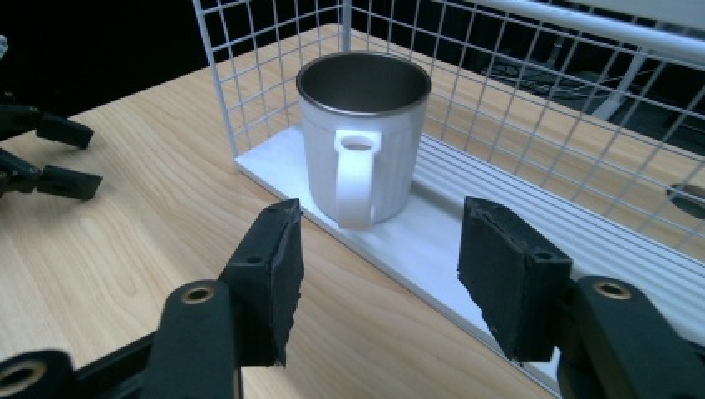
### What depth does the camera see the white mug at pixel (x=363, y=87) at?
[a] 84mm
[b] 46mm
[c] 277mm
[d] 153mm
c

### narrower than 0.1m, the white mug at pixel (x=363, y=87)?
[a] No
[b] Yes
b

